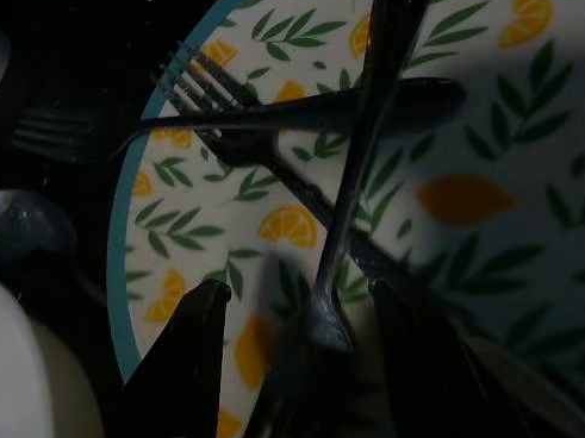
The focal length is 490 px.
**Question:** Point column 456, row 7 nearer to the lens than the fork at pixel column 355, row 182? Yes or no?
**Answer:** no

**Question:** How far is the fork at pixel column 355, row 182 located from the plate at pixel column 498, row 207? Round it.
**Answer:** 0.04 m

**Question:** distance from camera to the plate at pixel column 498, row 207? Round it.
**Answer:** 0.13 m

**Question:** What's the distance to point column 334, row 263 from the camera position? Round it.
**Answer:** 0.12 m

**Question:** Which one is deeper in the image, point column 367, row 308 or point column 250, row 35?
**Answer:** point column 250, row 35

